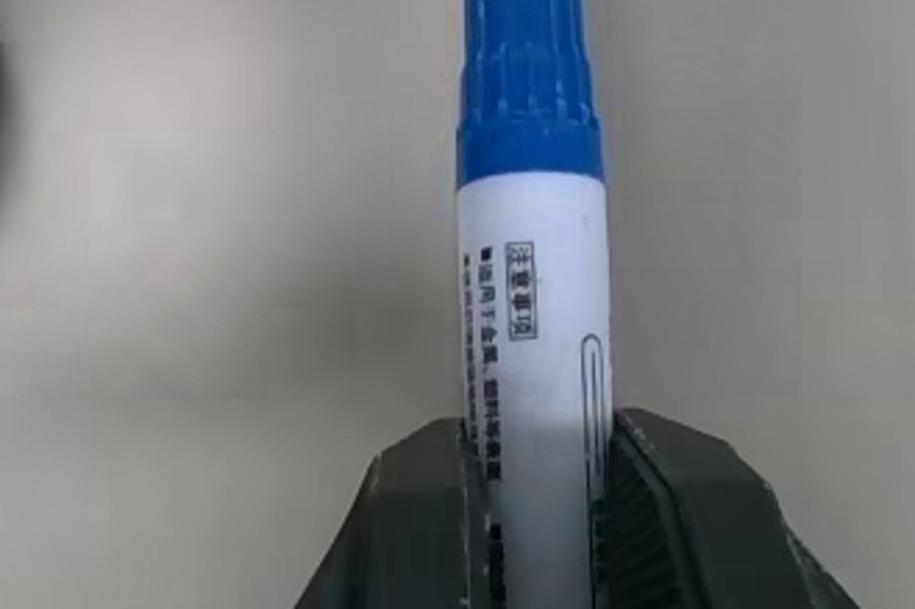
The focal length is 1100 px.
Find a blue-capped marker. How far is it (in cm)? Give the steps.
Position in the image: (535, 262)
Endpoints: (472, 435), (611, 429)
Apparent size = √((611 - 472)² + (435 - 429)²) = 139 px
Physical size ≈ 1.2 cm
Distance = focal length × physical size / apparent size = 1100 × 1.2 / 139 = 9.5 cm
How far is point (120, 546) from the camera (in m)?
0.122
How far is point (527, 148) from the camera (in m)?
0.097
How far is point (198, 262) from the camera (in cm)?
12.9
